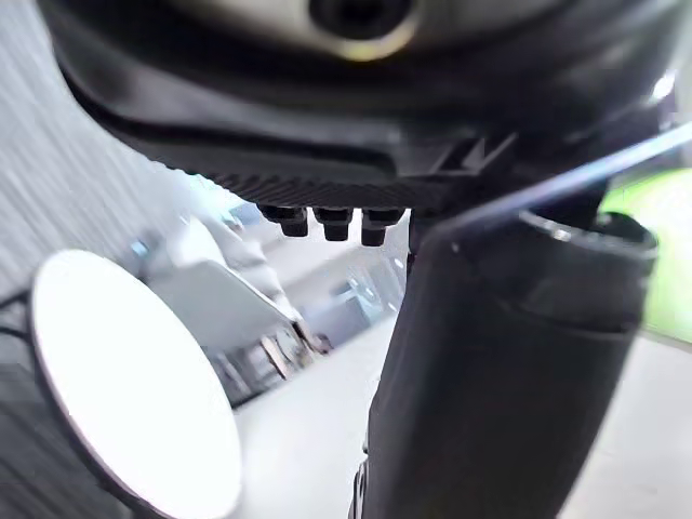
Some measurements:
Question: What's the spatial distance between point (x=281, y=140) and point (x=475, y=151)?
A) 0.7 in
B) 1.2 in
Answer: B

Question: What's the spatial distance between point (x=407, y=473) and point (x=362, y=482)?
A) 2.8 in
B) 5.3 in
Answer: A

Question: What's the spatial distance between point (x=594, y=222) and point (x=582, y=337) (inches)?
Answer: 0.7 in

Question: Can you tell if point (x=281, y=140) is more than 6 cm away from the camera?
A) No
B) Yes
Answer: A

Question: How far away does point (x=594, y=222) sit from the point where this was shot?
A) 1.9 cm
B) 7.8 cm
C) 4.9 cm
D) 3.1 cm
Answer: C

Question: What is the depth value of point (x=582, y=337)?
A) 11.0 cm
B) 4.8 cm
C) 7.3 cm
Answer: B

